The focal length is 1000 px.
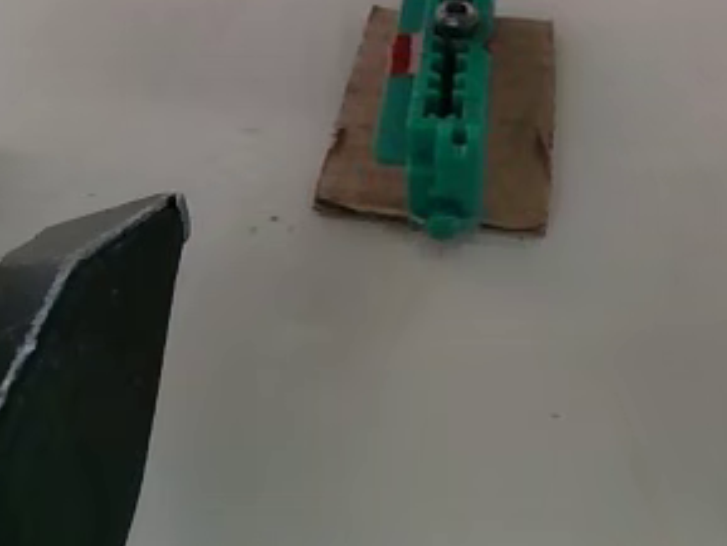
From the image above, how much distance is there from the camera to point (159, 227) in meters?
0.094

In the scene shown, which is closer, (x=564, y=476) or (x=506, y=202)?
(x=564, y=476)

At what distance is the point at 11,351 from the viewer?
2.72 inches

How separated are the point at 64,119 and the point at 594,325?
0.076 meters

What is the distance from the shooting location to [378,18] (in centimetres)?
14.8

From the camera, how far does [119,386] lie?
87 mm

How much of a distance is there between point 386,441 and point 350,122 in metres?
0.048

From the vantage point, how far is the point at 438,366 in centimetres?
11.0

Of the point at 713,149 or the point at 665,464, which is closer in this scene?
the point at 665,464

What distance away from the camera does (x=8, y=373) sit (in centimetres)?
6.8

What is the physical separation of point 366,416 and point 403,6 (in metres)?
0.061

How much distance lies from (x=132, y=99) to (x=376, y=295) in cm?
4.9

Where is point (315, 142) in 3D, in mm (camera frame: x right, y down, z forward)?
(-6, -18, 133)

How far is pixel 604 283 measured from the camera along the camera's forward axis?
0.116 meters

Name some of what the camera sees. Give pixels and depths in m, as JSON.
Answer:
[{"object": "green-and-brown block", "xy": [449, 81], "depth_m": 0.123}]

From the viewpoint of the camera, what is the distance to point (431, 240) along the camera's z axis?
0.398 feet

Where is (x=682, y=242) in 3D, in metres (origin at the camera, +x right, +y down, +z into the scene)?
(0.039, -0.004, 0.119)

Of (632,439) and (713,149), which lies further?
(713,149)
